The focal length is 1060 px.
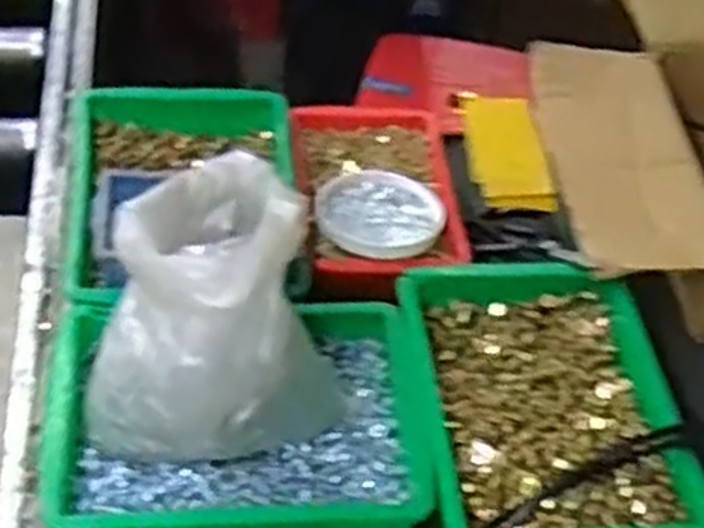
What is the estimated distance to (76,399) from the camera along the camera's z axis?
2.322 feet

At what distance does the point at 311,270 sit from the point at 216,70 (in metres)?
1.521

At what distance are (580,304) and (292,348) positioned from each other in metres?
0.256

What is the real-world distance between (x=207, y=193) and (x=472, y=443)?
0.249 metres

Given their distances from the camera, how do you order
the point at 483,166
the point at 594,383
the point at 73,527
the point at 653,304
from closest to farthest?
the point at 73,527 < the point at 594,383 < the point at 653,304 < the point at 483,166

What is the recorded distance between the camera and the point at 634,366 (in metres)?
0.782

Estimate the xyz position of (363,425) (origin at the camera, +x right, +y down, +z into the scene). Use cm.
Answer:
(0.8, 11.3, 73.5)

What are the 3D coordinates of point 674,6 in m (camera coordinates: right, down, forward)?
(0.315, -0.251, 1.035)

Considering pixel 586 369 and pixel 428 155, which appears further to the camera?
pixel 428 155

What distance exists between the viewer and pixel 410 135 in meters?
0.943

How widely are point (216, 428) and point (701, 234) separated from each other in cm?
41.4

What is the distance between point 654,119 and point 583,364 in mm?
251

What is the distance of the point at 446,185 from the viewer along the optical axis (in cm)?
90.1

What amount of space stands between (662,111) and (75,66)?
22.46 inches

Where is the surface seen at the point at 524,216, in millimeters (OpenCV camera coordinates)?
(153, -42, 937)

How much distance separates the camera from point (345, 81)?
157.5cm

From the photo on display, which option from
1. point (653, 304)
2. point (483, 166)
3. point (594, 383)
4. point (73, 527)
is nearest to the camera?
point (73, 527)

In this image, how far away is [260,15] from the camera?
2.180m

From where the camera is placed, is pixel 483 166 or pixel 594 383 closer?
pixel 594 383

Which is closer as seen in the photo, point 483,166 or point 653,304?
point 653,304

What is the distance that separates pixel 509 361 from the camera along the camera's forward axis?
789 mm

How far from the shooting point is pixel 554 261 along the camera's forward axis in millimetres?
833

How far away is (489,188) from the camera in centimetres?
98.3
